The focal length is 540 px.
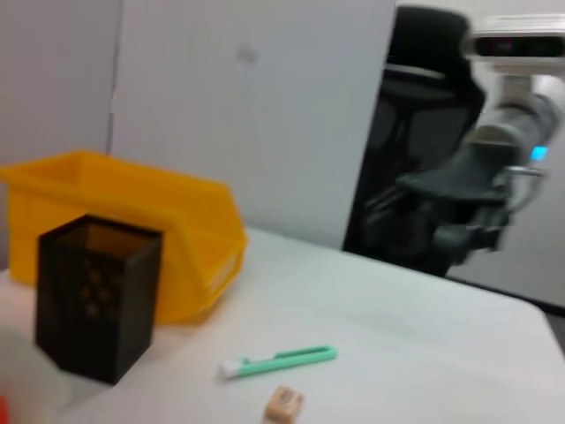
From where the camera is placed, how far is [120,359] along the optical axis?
0.415 metres

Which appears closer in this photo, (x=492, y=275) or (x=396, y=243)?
(x=396, y=243)

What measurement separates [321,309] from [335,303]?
2.8 centimetres

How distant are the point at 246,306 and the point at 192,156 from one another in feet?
1.099

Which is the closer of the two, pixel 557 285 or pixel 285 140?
pixel 285 140

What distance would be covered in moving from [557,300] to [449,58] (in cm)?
161.9

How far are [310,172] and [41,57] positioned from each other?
1.299 ft

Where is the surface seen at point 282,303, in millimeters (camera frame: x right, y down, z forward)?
(7, 101, 605)

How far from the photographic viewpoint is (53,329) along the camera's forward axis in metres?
0.414

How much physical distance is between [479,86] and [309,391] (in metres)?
1.368

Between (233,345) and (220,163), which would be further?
(220,163)

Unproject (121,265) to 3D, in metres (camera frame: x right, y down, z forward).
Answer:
(-0.110, 0.037, 0.384)

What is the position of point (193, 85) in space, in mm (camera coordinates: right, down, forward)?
(-124, -194, 810)

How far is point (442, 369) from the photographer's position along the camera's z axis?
21.03 inches

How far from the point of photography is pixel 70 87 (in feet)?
2.339

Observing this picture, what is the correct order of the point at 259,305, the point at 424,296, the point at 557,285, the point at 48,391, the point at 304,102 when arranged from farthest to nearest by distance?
the point at 557,285
the point at 304,102
the point at 424,296
the point at 259,305
the point at 48,391

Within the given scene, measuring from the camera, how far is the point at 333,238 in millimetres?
848

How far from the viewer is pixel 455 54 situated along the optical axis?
1595 mm

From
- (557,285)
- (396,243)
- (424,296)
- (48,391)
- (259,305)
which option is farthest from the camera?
(557,285)

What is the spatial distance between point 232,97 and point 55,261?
0.473m

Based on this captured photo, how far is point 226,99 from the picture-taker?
809 millimetres

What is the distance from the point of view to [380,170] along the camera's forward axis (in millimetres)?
1692

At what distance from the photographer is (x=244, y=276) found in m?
0.655
